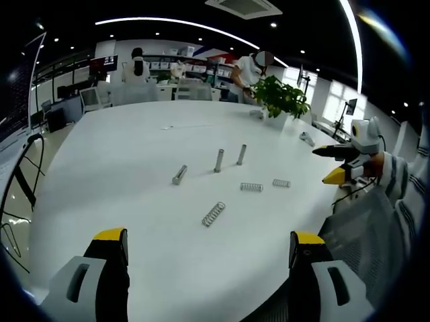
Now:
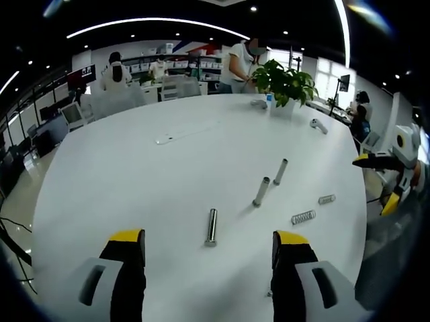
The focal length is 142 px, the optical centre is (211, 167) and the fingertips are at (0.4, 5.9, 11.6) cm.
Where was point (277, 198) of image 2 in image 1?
[235, 172]
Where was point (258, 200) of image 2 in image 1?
[217, 167]
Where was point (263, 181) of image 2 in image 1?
[219, 151]
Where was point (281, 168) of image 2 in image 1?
[241, 151]
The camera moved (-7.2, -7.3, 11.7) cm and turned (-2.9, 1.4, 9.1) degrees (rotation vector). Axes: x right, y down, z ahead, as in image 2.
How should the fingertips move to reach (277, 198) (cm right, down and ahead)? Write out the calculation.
Match in image 1: (235, 172)
Lens distortion: too large to triangulate
Depth by eye ≈ 24.2 cm
Right of the camera ≈ 12.3 cm
Down from the camera ≈ 5.9 cm
From the fingertips = (right, down, depth) - fingertips = (12.3, 5.9, 24.2) - (0.4, 5.9, 11.6) = (11.9, 0.0, 12.6) cm
If I closed now, would that point be between the fingertips? no
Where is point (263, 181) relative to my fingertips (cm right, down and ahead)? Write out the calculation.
Match in image 1: (219, 151)
Lens distortion: small
Without the rotation = (219, 151) rotated by (2.9, -1.4, -9.1) degrees = (212, 143)
Shift in x = 212 - 263 = -51 px
Pixels from centre = 212 - 211 = 1 px
Depth = (focal length × move right - pixels from centre × move ahead) / shift = (142 × (-7.2) - 1 × 11.7) / (-51) = (-1022.4 - 11.7) / (-51) = -1034.1 / (-51) = 20.3 cm
Right of the camera ≈ 7.8 cm
Down from the camera ≈ 2.1 cm
From the fingertips = (right, down, depth) - fingertips = (7.8, 2.1, 20.3) - (0.4, 5.9, 11.6) = (7.4, -3.8, 8.7) cm
If I closed now, would that point be between the fingertips? no
